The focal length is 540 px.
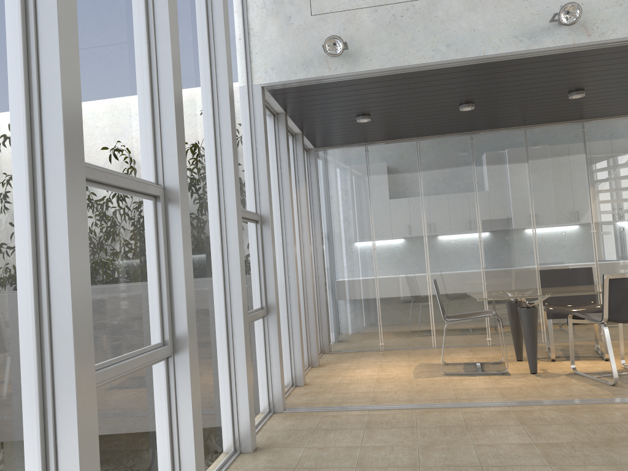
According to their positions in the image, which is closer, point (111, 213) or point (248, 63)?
point (111, 213)

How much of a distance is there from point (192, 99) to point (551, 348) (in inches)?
173

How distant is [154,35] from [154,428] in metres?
1.90

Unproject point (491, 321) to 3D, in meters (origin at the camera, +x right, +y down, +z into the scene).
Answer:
(2.21, 1.07, 6.76)

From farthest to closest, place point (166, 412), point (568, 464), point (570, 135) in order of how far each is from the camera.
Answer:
point (570, 135) → point (568, 464) → point (166, 412)

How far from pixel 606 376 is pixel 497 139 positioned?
3.22 metres

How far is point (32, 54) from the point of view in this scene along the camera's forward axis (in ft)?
5.87

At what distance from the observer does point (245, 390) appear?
11.5ft

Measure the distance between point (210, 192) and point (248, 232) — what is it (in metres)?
0.83

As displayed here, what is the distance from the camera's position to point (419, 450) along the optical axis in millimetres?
3314

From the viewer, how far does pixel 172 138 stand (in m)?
2.68

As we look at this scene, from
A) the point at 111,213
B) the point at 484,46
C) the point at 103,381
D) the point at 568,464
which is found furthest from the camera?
the point at 484,46

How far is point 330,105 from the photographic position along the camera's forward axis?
5.28m

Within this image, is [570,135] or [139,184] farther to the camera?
[570,135]

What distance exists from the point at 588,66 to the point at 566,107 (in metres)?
1.39

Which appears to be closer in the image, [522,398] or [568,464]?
[568,464]

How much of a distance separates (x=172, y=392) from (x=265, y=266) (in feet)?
6.31

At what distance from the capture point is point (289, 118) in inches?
223

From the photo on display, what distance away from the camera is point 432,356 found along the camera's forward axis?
6348mm

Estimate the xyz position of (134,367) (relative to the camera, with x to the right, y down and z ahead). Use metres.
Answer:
(-0.75, 0.55, 2.25)

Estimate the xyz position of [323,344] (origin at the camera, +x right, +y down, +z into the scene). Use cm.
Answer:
(12, 143, 711)

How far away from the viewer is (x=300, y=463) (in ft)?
10.6

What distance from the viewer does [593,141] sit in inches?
262
